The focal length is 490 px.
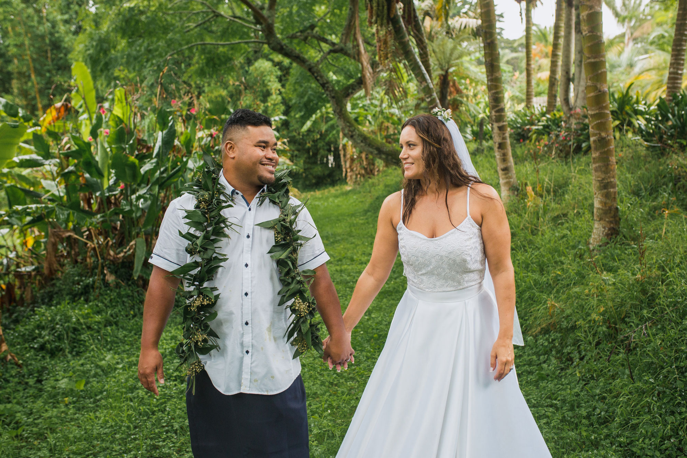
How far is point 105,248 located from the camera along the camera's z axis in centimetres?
625

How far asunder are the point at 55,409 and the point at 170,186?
301cm

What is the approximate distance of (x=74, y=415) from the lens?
405 cm

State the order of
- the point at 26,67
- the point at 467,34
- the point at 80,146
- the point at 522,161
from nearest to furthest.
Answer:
the point at 80,146, the point at 522,161, the point at 467,34, the point at 26,67

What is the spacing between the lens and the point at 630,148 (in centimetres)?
777

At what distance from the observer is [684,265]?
164 inches

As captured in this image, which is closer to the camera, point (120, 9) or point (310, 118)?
point (120, 9)

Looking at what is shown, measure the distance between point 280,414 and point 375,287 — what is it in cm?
94

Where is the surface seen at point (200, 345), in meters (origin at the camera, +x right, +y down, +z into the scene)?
(-0.67, 0.55, 2.31)

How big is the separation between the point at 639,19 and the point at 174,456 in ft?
173

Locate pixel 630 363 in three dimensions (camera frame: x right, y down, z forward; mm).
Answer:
(2206, 1031, 3768)

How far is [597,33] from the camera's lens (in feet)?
16.7

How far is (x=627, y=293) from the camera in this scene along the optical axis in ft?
13.8

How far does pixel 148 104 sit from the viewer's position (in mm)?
11547

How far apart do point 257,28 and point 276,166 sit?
9.21m

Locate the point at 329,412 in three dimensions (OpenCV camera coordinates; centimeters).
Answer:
(-12, 148, 396)

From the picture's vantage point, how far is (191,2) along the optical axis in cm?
1191

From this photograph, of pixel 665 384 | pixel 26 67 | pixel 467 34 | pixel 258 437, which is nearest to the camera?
pixel 258 437

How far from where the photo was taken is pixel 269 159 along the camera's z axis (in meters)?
2.47

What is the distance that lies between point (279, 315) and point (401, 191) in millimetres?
1094

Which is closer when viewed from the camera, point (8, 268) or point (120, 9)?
point (8, 268)

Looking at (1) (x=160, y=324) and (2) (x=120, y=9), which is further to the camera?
(2) (x=120, y=9)

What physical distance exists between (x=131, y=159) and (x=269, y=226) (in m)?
3.82
